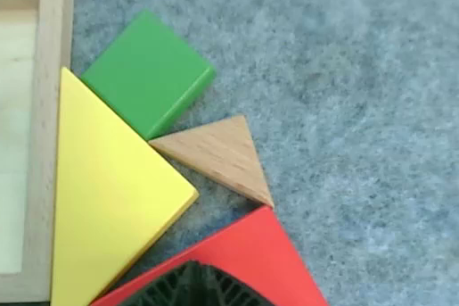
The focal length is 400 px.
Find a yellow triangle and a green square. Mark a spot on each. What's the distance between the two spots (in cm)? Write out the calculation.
Yellow triangle: at (120, 194), depth ≈ 13.5 cm
Green square: at (148, 76), depth ≈ 14.2 cm
Offset in the image plane ≈ 4.3 cm
Depth offset = 14.2 - 13.5 = 0.7 cm
Distance = √(offset in the image plane² + depth offset²) = √(4.3² + 0.7²) = 4.4 cm
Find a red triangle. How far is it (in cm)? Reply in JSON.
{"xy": [253, 250], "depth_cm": 12.9}
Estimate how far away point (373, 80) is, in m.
0.148
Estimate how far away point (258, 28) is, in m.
0.153
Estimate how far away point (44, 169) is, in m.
0.137
